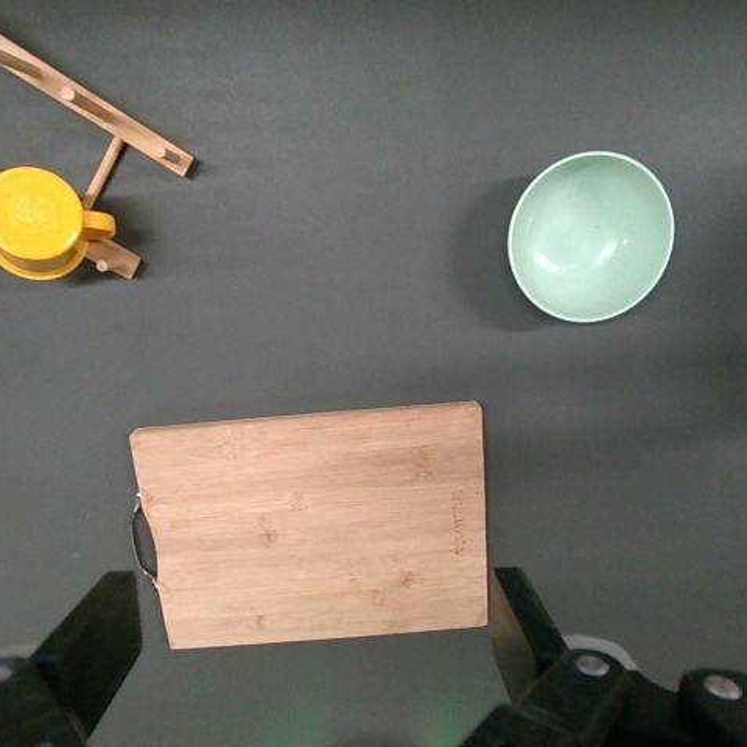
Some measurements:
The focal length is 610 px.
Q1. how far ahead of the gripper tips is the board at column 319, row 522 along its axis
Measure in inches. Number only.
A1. 16.2

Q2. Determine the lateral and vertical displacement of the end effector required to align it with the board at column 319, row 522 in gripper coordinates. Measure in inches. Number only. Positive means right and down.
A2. [-1.0, 4.4]

